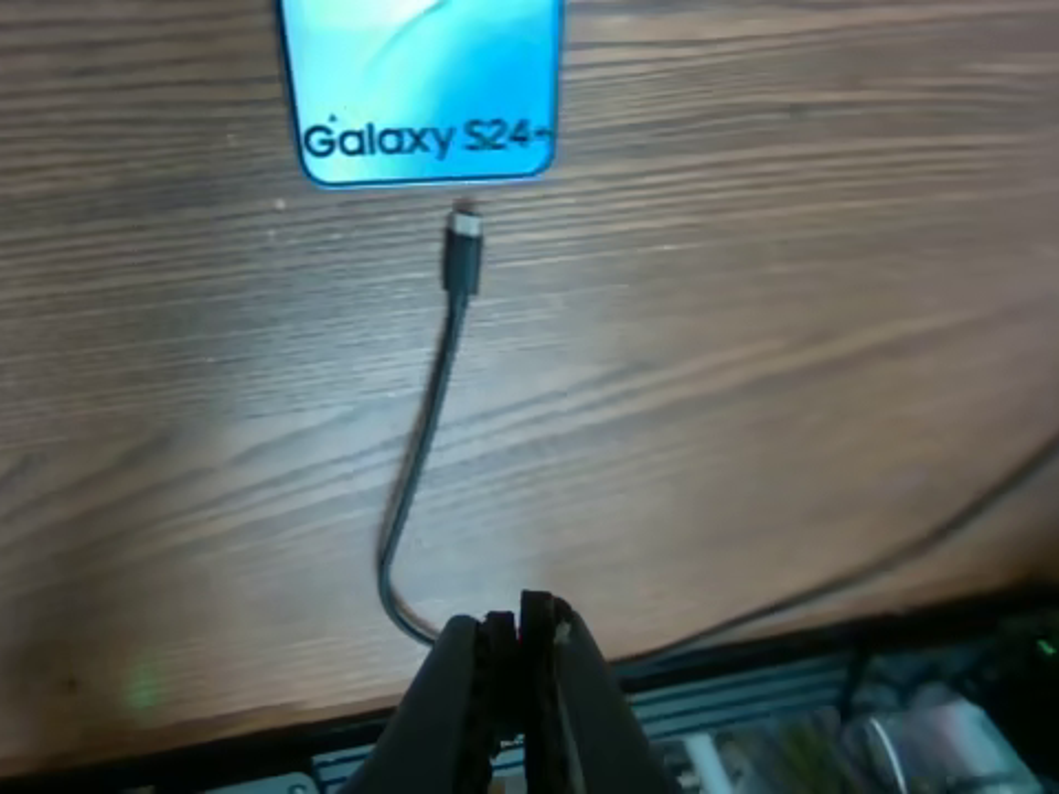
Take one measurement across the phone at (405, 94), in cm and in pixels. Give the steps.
Actual span ≈ 7.4 cm
Opposite edges: (287, 94), (559, 94)
Span in the image = 559 - 287 = 272 px
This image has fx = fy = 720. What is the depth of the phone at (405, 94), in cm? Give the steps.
Depth = focal length * actual span / span in the image = 720 * 7.4 / 272 = 19.6 cm
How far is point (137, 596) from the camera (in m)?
0.307
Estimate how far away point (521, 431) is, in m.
0.285
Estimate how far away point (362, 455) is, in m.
0.279
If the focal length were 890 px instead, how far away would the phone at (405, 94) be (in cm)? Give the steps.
Depth = focal length * actual span / span in the image = 890 * 7.4 / 272 = 24.2 cm
